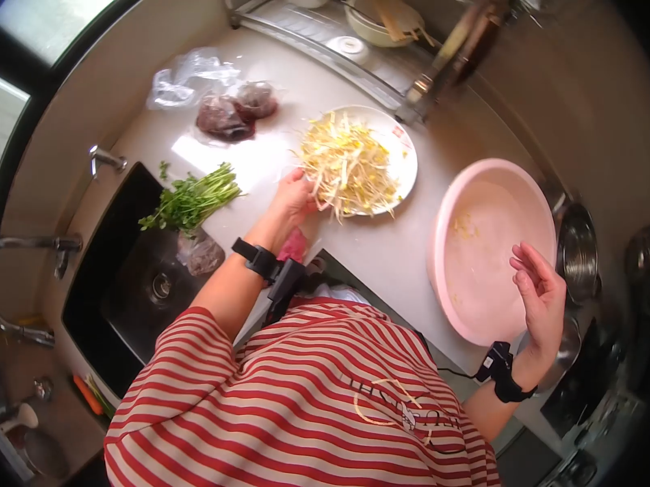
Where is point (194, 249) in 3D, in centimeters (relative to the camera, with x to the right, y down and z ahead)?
(-34.5, 1.9, 60.0)

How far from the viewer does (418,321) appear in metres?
0.475

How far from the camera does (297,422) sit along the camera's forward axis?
13.3cm

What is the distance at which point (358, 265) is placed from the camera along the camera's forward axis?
1.544ft

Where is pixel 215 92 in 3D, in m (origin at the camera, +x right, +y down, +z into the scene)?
(-0.214, -0.299, 0.395)

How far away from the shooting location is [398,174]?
1.483 ft

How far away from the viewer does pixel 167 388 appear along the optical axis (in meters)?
0.120

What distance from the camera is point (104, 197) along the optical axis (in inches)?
17.57

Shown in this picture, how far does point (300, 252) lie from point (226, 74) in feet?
1.175

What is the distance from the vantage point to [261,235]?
34.6cm

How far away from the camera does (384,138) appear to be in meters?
0.463

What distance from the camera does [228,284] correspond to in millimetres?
301

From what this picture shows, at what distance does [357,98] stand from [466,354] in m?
0.647

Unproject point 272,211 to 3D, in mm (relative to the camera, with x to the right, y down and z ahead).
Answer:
(-76, -47, 357)

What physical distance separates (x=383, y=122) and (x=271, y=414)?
0.501 metres

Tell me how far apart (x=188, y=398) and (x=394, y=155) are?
0.491 meters
